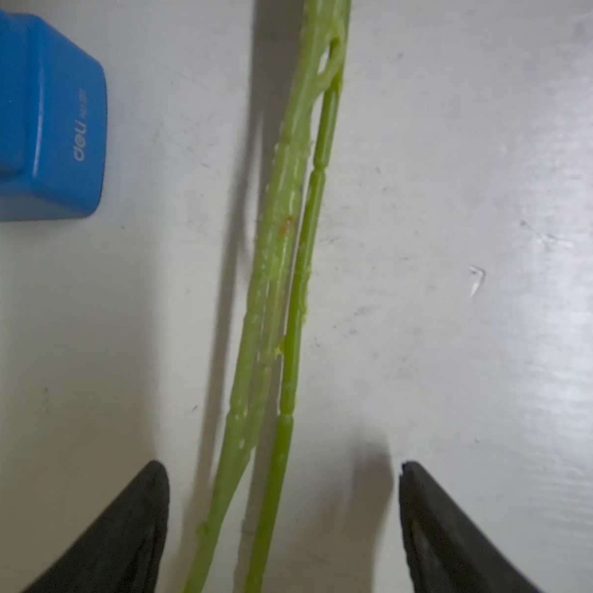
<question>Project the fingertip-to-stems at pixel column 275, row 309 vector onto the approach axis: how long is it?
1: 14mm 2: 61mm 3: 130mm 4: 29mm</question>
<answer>4: 29mm</answer>
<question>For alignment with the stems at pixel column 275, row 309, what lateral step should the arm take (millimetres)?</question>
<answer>left: 3mm</answer>
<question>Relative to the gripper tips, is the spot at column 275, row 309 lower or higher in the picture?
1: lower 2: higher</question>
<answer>2: higher</answer>
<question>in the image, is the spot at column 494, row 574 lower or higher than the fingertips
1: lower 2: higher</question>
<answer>1: lower</answer>
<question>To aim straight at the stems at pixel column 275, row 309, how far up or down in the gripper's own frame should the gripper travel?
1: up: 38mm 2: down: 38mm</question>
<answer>1: up: 38mm</answer>
